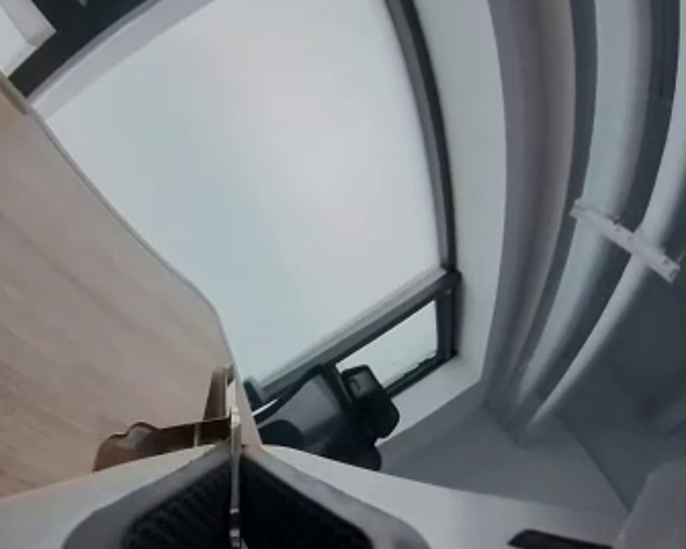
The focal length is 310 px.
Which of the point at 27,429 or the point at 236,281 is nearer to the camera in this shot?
the point at 27,429

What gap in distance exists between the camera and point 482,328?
1859mm

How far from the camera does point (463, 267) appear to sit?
1.714 meters

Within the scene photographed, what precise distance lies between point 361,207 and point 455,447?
261.6cm

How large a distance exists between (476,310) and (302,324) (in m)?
1.018

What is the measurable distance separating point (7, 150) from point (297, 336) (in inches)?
55.70

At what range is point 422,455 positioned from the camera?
2787 millimetres

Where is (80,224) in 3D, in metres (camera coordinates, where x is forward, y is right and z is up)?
(0.322, -0.353, 0.078)

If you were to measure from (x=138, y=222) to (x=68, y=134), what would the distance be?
0.348 meters

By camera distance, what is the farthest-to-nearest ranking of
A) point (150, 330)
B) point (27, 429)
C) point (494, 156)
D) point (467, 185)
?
point (467, 185)
point (494, 156)
point (150, 330)
point (27, 429)

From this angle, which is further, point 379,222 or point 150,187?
point 379,222

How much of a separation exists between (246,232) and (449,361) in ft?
6.305

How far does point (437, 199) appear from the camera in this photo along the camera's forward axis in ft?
4.817

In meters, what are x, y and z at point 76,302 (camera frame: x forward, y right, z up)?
(0.236, -0.267, -0.026)

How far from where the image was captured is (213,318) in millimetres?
707

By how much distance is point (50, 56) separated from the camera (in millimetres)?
415

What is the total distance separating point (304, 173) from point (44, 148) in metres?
0.833

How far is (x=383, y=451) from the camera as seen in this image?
2.294m

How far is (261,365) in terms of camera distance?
1.527 metres

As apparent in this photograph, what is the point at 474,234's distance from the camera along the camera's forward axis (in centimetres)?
146.5

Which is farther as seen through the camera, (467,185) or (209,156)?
(467,185)

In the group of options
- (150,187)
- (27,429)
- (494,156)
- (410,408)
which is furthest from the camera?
(410,408)

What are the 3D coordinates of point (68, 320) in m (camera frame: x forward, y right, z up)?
(0.210, -0.251, -0.042)
